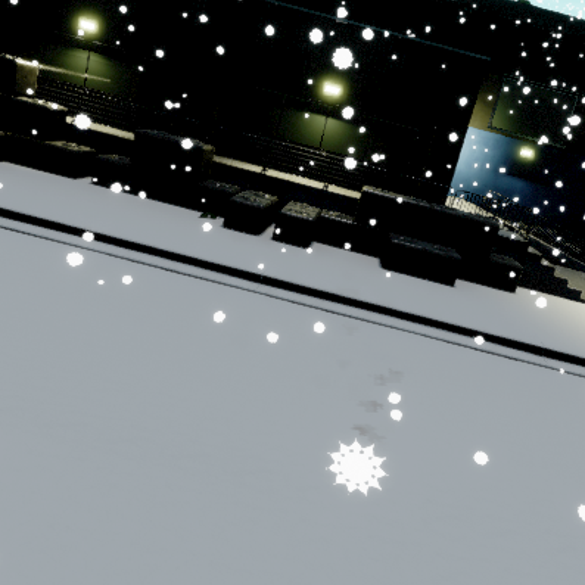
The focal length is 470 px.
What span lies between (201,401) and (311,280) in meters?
4.66

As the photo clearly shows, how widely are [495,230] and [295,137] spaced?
711 cm

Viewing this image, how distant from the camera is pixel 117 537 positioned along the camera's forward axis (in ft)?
13.8

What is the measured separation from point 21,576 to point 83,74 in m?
15.8

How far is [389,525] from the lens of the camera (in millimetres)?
4769

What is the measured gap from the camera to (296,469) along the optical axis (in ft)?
17.2

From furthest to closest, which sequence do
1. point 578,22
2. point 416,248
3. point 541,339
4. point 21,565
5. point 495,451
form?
point 578,22
point 416,248
point 541,339
point 495,451
point 21,565

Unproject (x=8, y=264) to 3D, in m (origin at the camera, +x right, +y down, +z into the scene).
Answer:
(-4.64, -0.54, 8.46)

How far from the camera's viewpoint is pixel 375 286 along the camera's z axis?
10.7 metres

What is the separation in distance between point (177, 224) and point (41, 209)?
280 centimetres

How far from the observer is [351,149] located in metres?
8.04

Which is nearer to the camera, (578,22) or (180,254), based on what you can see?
(180,254)

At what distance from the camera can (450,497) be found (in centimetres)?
526

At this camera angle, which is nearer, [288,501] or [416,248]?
[288,501]

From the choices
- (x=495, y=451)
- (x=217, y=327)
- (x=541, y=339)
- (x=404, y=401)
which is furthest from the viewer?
(x=541, y=339)

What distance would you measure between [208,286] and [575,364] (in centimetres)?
761

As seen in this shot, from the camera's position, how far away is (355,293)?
986 centimetres

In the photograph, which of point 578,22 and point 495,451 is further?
point 578,22

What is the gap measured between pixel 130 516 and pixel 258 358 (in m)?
3.07

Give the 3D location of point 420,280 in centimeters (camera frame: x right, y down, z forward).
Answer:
(337, -33, 1201)

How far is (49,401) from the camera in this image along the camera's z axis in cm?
552

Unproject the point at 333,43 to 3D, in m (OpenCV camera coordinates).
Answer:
(1.30, -7.87, 13.94)

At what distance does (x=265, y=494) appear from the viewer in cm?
487
